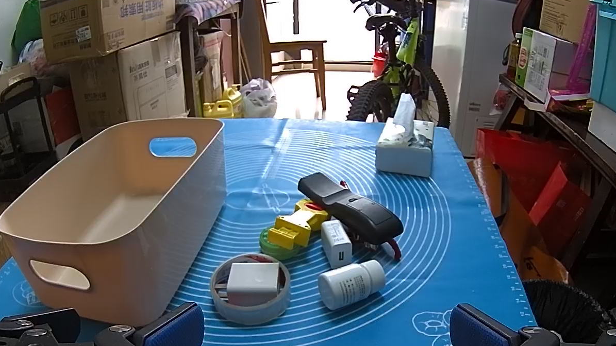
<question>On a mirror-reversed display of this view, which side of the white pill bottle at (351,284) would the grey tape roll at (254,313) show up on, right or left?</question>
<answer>right</answer>
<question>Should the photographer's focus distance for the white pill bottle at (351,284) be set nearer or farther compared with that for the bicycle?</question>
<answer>nearer</answer>
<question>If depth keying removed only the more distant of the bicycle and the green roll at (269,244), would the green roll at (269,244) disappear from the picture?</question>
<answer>no</answer>
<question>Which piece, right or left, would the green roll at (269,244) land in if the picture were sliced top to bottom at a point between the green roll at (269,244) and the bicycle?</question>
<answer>left</answer>
